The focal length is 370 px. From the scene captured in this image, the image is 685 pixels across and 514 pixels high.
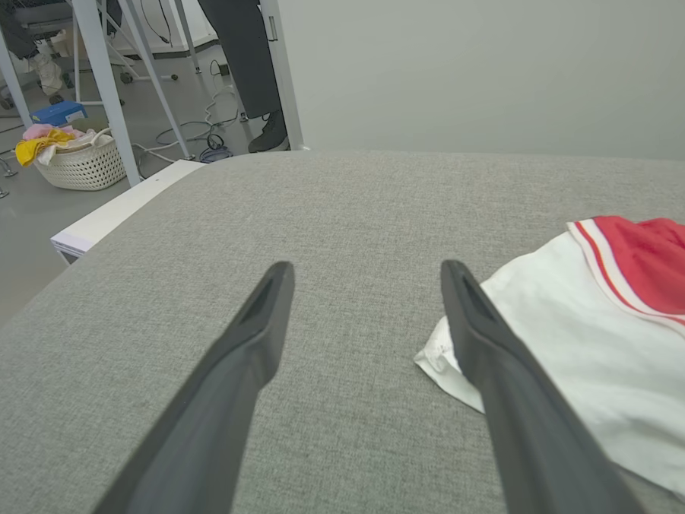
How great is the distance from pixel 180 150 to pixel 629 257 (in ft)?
4.701

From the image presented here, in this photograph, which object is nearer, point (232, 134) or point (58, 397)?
point (58, 397)

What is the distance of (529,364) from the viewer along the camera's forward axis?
7.1 centimetres

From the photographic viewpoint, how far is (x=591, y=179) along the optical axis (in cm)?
29.1

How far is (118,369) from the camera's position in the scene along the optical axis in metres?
0.208

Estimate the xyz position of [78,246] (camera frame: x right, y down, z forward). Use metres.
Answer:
(-0.474, -0.019, 0.665)

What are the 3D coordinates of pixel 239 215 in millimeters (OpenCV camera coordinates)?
(-87, -35, 311)

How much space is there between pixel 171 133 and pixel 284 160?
4.459ft

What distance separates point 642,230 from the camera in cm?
20.1

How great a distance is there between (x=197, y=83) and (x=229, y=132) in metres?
0.855

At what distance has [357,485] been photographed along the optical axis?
14.9cm

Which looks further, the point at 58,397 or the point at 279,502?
the point at 58,397

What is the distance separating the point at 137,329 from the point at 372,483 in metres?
0.165

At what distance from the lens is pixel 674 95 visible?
461mm

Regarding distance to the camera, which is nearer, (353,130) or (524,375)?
(524,375)

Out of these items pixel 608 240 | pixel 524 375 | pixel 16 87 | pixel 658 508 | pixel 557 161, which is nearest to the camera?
pixel 524 375

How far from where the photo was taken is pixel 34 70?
1.938m

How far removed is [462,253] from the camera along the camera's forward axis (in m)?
0.235

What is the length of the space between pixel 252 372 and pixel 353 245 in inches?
7.19

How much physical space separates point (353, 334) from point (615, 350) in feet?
0.390

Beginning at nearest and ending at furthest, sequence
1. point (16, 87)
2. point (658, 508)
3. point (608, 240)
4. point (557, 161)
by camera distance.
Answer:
1. point (658, 508)
2. point (608, 240)
3. point (557, 161)
4. point (16, 87)

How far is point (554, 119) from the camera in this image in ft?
1.735

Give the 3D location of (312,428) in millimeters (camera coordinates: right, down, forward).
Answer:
(-13, 77, 167)
